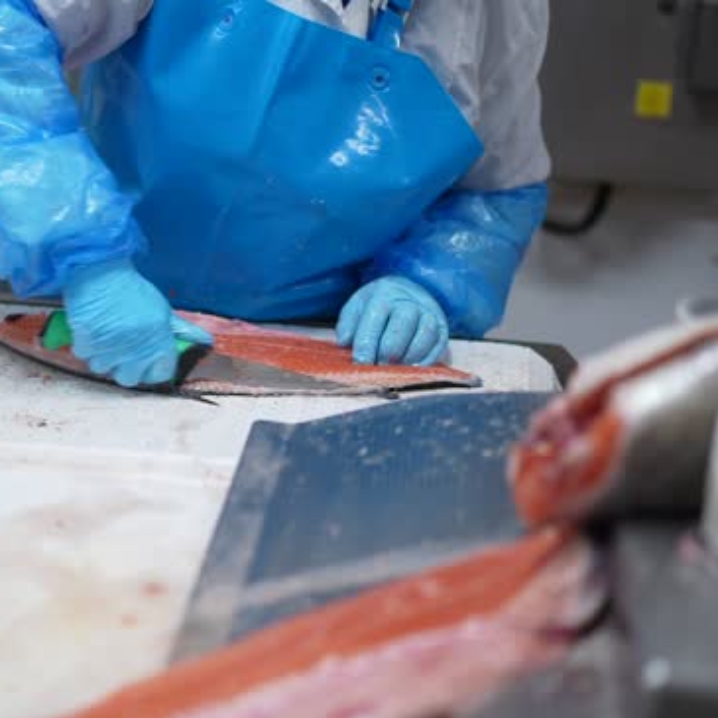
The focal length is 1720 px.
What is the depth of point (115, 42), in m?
1.83
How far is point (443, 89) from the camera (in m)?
1.86
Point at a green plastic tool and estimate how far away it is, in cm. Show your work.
Position in the image: (67, 335)
Edge pixels: (44, 331), (197, 347)
Size in the image = √((197 - 44)² + (347 - 331)²) = 154 px
Physical size ≈ 16.0 cm
Depth = focal length · physical size / size in the image = 1720 · 16.0 / 154 = 178.7 cm
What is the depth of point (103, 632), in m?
1.22
